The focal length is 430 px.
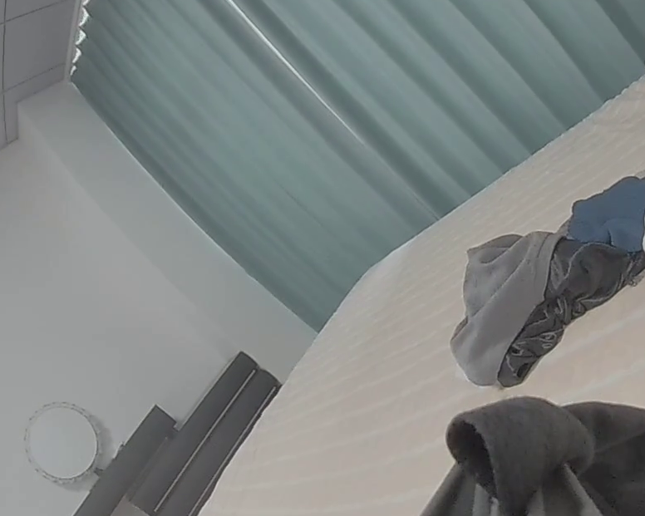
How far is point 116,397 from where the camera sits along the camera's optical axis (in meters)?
2.812

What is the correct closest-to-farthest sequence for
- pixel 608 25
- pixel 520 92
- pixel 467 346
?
pixel 467 346
pixel 608 25
pixel 520 92

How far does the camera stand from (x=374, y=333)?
1244 mm

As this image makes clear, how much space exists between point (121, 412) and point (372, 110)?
2412 millimetres

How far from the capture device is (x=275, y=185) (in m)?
2.582

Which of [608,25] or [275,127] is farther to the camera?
[275,127]

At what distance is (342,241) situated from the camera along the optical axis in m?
2.567

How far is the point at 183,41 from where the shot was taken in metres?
2.314

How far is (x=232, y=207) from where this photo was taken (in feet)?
9.687

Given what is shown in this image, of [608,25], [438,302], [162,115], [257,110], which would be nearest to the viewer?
[438,302]

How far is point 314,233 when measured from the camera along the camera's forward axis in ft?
8.718

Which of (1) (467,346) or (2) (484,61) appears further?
(2) (484,61)

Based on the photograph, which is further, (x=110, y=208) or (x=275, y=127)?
(x=110, y=208)

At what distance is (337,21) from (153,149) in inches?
71.95

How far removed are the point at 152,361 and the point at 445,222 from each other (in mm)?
2268

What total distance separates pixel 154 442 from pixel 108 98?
2.258 meters

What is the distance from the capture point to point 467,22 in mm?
1424

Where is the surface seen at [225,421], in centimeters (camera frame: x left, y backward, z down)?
(66.5, -284.6, 103.7)

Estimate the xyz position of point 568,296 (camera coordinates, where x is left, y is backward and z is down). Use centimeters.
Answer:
(-31.7, -50.0, 5.5)

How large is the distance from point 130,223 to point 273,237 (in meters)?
1.041

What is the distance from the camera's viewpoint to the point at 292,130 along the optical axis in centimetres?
225.2

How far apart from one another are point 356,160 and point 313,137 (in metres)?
0.260

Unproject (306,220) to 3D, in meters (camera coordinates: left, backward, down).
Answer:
(0.098, -2.628, -0.217)
